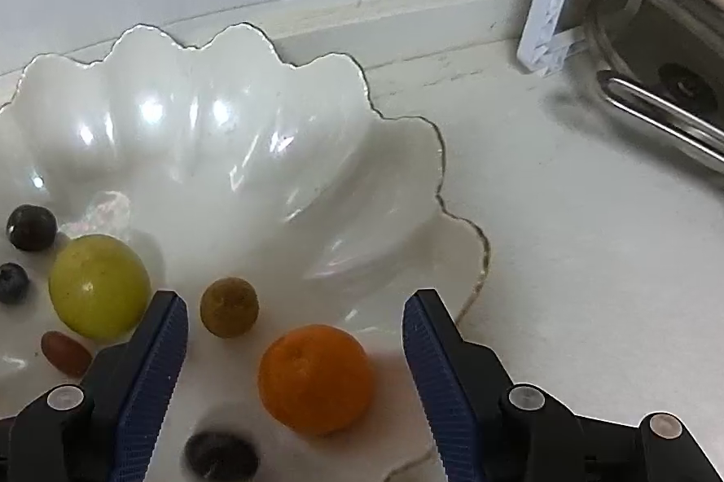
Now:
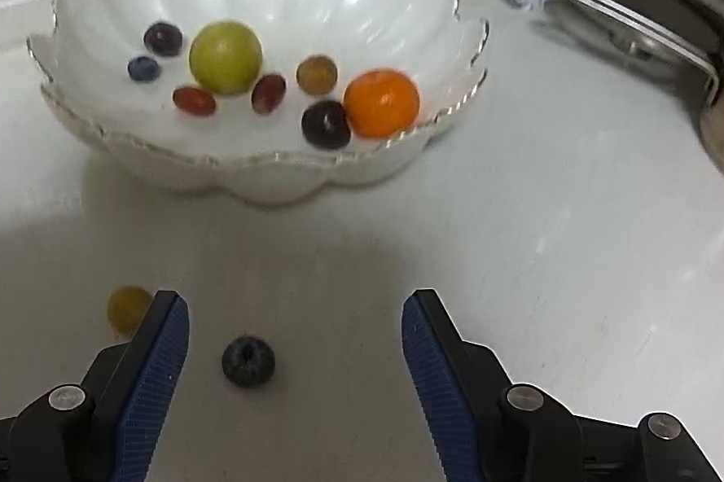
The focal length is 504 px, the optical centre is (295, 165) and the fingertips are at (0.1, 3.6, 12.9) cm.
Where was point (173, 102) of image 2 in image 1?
[42, 351]
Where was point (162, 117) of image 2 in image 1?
[31, 374]
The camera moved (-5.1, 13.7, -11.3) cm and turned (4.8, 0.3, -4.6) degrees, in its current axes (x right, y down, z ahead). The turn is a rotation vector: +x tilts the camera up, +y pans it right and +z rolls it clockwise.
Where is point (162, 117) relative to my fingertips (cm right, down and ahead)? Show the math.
Same point in image 1: (31, 374)
Lens distortion: too large to triangulate
Depth by eye ≈ 30.9 cm
Right of the camera ≈ -8.4 cm
Down from the camera ≈ -3.0 cm
Offset = (right, down, depth) - fingertips = (-8.4, -3.0, 30.9) - (0.1, 3.6, 12.9) = (-8.5, -6.6, 18.0) cm
Between the fingers? no
